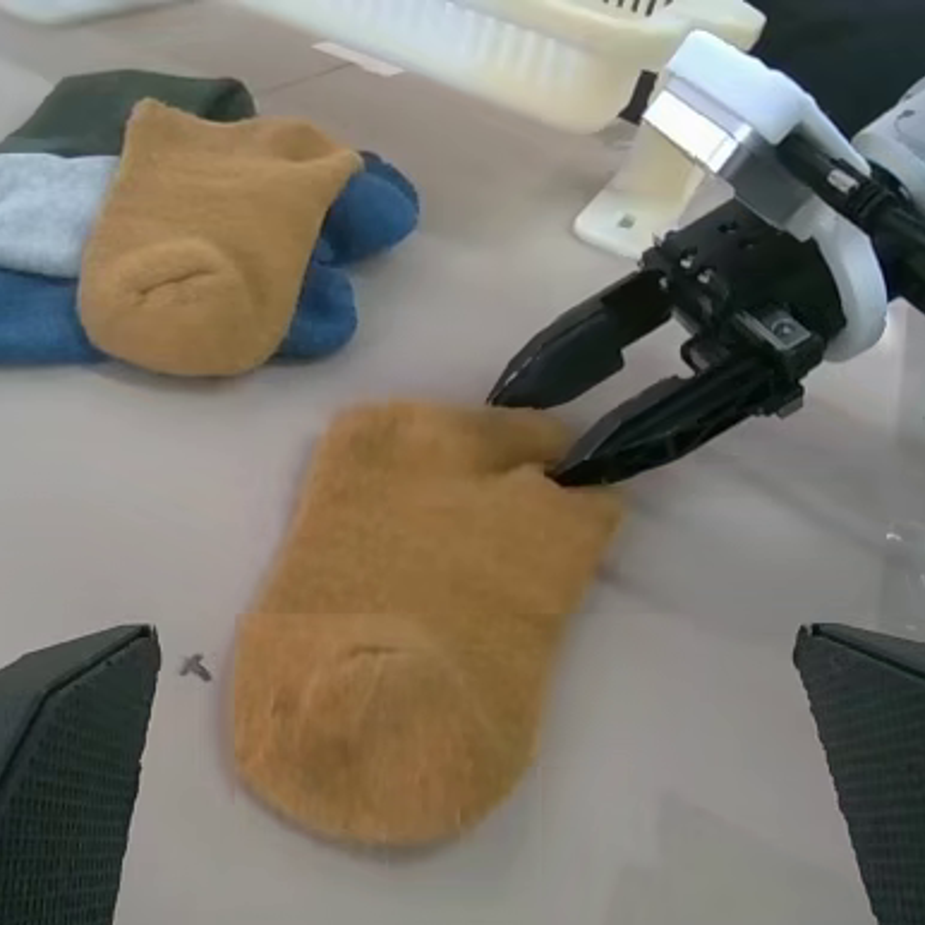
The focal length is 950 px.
**Question:** The soft mustard-yellow sock at (432, 569) less wide than 5 centimeters?
**Answer:** no

**Question:** Measure the light grey sock at (17, 214) to the soft mustard-yellow sock at (432, 569), straight line. (Unit: cm)
**Answer:** 20.2

**Question:** How far does the light grey sock at (17, 214) lie from the point of view of this shot (cm)?
**Answer:** 32.4

**Question:** The fabric at (82, 118) and the soft mustard-yellow sock at (432, 569): which of them is farther from the lens?
**Answer:** fabric

